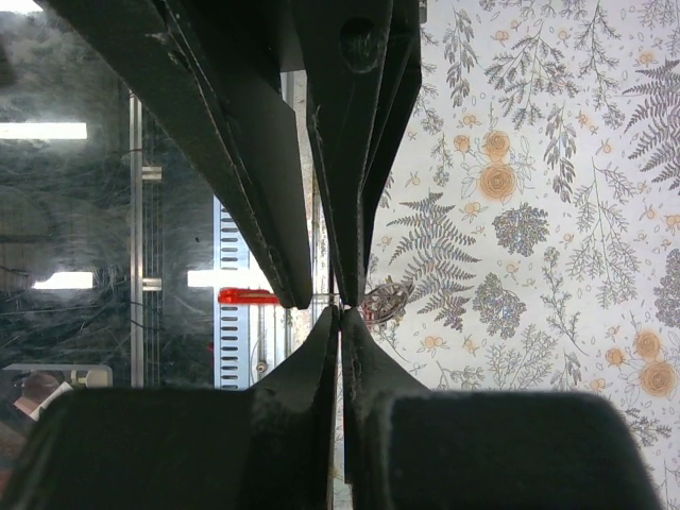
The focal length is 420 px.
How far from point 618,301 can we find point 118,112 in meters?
0.602

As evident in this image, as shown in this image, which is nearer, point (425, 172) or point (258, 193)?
point (258, 193)

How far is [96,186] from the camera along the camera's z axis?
0.465m

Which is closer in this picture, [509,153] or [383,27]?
[383,27]

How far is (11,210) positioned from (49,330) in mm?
143

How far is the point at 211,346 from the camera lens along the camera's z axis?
469 mm

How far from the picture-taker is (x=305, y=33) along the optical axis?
75mm

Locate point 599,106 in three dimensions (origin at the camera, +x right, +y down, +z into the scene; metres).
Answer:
(0.285, -0.170, 0.457)

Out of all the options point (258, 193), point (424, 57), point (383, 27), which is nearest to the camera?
point (383, 27)

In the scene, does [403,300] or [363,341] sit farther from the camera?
[403,300]

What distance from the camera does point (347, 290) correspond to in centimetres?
12.4

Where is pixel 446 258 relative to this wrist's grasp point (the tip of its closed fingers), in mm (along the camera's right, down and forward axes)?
(116, -20, 315)

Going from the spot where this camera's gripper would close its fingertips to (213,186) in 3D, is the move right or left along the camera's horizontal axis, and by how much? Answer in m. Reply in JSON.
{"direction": "left", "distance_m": 0.032}

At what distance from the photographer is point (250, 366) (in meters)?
0.470

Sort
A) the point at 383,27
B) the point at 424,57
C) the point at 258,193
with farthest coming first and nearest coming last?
1. the point at 424,57
2. the point at 258,193
3. the point at 383,27

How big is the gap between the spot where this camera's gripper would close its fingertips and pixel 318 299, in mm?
319

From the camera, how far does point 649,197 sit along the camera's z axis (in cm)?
46.0

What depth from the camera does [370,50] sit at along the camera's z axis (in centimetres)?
7.8

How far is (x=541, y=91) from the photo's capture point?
1.500 feet

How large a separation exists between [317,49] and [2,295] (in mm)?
556

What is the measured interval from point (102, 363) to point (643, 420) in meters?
0.621

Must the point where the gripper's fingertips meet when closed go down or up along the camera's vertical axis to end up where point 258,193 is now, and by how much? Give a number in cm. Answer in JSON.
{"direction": "up", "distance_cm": 3.5}

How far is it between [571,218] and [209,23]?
47.1 cm

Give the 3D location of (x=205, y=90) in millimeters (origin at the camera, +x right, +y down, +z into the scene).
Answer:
(-28, -35, 85)

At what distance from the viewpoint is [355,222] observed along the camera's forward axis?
0.108 metres

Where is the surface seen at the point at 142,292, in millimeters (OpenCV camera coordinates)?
(-227, 37, 468)
